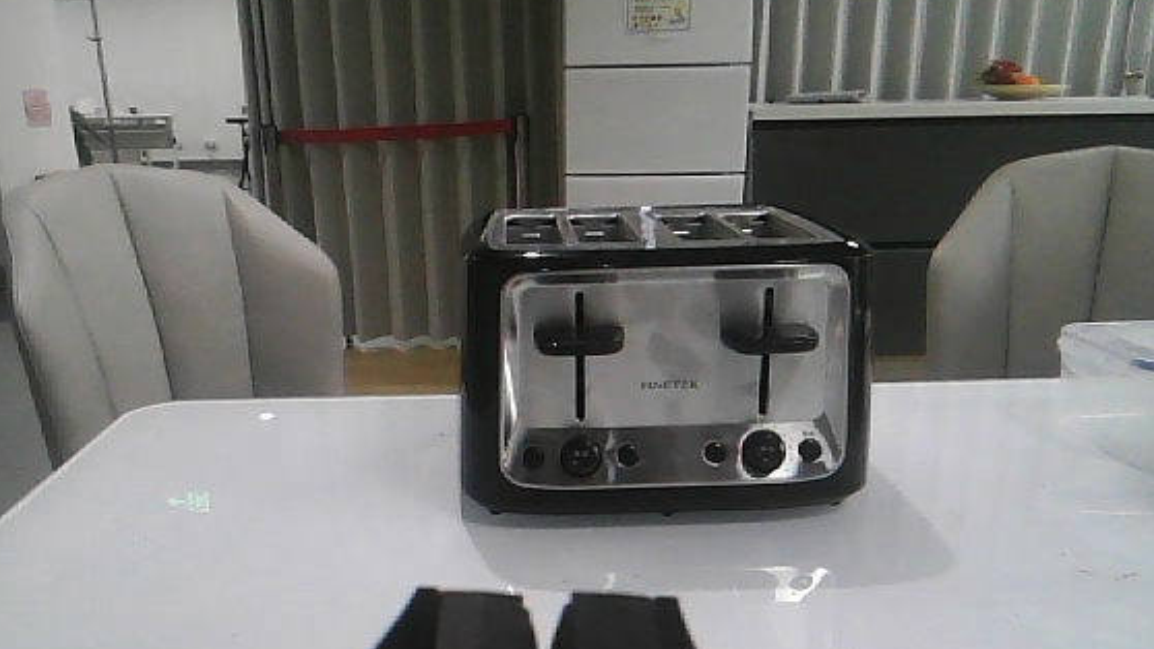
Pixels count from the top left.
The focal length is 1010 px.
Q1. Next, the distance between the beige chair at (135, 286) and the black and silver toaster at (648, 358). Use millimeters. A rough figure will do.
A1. 1146

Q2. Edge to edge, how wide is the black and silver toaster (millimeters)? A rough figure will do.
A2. 248

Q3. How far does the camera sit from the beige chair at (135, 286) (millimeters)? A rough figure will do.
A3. 1527

